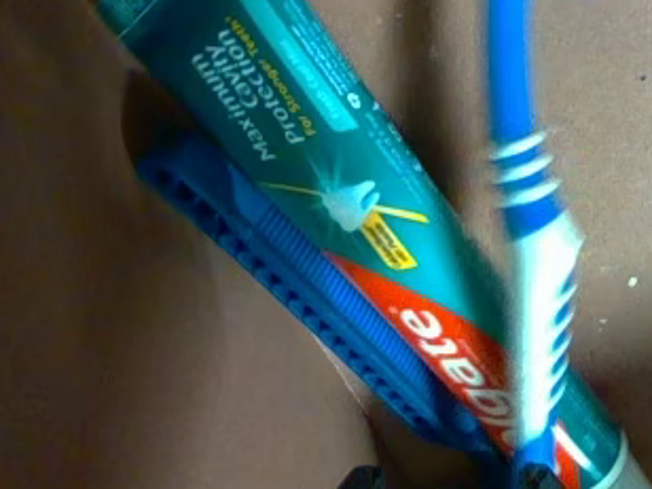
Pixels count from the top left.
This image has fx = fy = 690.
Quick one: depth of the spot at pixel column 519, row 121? 99 millimeters
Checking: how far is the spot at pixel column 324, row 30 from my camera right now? 108 millimeters
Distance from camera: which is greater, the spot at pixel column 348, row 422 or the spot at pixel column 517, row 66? the spot at pixel column 348, row 422
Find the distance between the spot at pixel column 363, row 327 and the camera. 121 millimeters
